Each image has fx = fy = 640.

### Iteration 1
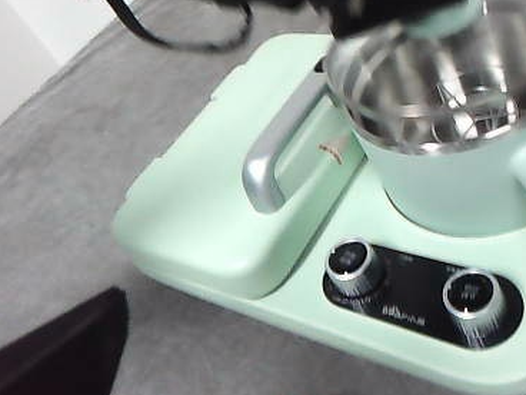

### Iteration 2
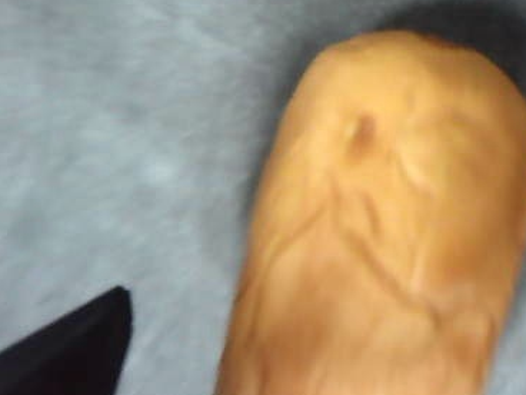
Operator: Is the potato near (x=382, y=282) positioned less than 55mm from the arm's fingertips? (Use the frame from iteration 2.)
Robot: Yes
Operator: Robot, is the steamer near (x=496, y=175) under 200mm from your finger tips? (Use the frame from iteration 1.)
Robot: No
